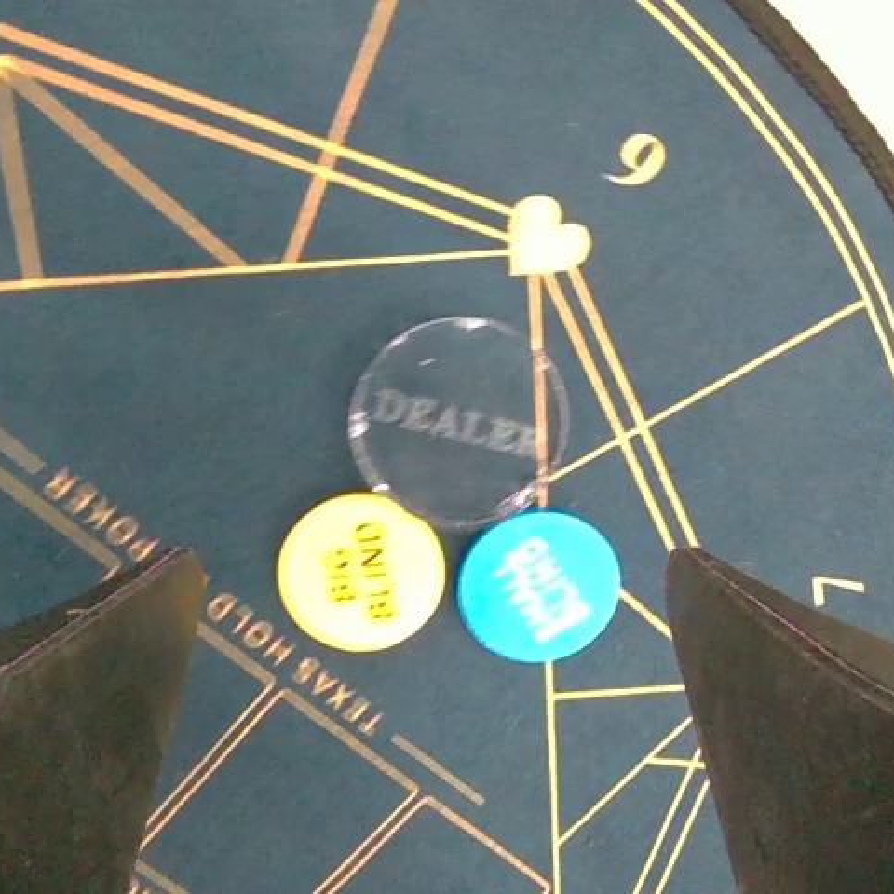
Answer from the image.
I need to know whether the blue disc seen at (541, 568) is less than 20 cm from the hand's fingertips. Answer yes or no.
Yes.
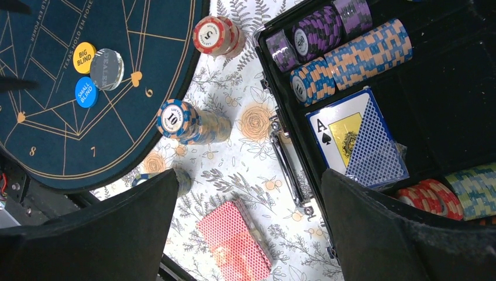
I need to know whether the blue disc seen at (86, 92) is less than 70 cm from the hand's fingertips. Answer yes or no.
Yes.
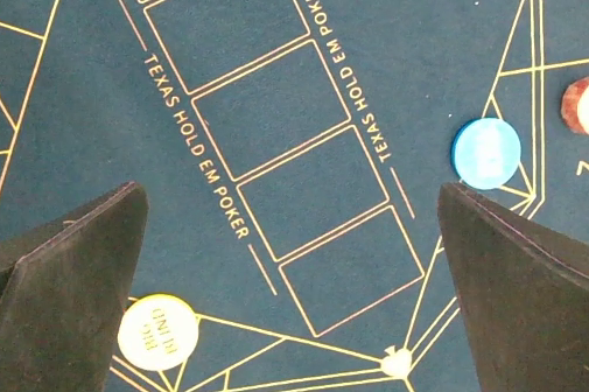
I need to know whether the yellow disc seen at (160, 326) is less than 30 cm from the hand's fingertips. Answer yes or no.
Yes.
